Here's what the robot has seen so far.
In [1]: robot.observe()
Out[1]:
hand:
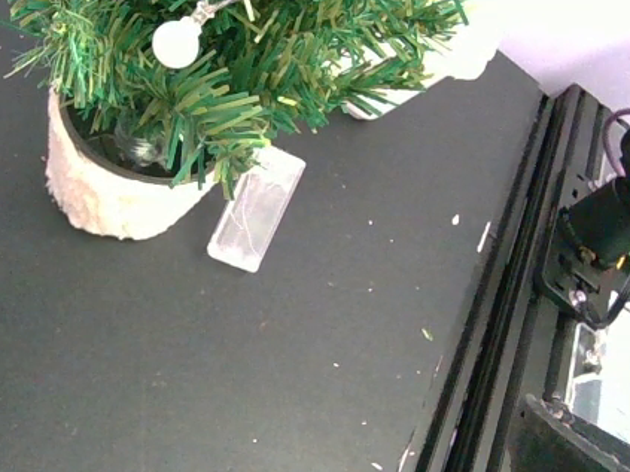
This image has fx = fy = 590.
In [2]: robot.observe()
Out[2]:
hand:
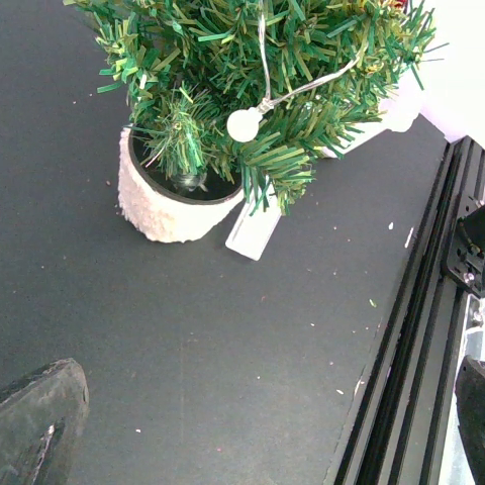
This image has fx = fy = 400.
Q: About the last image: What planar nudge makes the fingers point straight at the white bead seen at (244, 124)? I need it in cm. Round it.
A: 2 to the left, then 4 up
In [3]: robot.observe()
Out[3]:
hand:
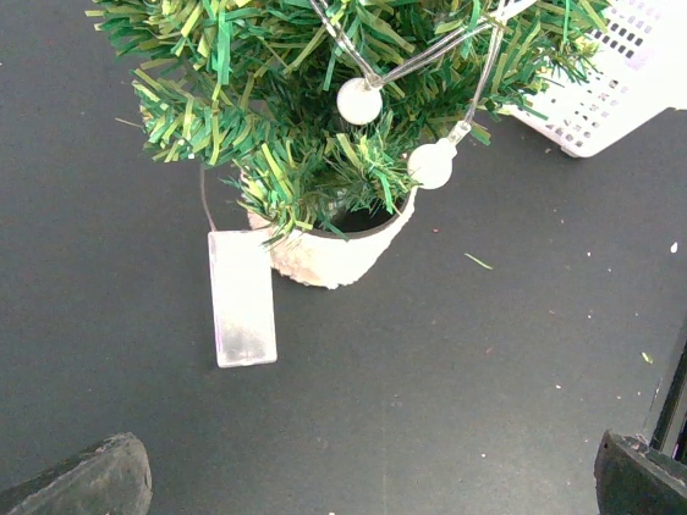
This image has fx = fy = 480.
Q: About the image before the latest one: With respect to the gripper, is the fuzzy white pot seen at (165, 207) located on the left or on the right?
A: left
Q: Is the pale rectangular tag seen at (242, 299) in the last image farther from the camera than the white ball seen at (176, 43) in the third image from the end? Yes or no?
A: yes
